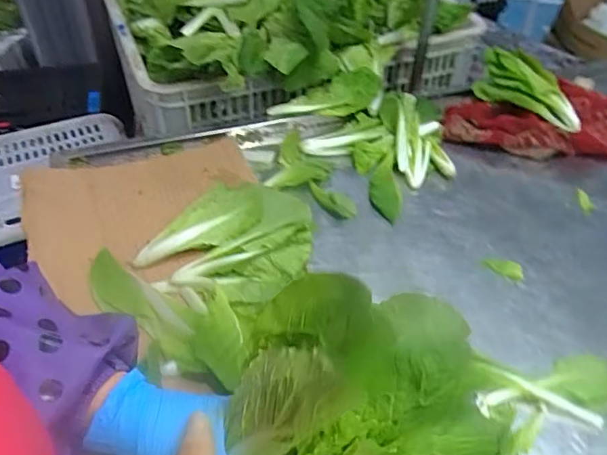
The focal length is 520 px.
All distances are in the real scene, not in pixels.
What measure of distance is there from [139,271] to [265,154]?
0.26m

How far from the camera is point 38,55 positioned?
1.40 meters

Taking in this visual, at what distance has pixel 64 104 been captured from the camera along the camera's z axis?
1.18 metres

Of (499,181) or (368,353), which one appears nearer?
(368,353)

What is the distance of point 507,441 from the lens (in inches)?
18.06

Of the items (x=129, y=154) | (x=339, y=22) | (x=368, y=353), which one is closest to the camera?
(x=368, y=353)

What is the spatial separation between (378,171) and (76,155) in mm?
401

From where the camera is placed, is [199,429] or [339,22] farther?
[339,22]

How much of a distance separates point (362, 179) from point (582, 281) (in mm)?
305

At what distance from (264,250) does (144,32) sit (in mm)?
478

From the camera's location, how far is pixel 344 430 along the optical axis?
301 mm

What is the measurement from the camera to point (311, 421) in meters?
0.27

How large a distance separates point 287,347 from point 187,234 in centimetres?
34.1

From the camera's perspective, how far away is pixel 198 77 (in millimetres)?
760

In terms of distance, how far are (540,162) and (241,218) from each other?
452mm

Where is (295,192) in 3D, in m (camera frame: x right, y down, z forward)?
(-0.010, -0.045, 0.683)

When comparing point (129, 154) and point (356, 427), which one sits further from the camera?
point (129, 154)

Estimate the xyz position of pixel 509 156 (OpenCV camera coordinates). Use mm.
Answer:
(301, -105, 760)

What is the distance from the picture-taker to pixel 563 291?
0.60m

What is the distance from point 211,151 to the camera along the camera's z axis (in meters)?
0.74

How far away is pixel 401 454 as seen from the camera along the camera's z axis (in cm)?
31.9

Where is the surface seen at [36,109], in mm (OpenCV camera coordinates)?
(-581, -257, 1163)

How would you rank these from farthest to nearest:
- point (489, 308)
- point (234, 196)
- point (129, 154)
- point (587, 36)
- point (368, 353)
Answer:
point (587, 36), point (129, 154), point (234, 196), point (489, 308), point (368, 353)
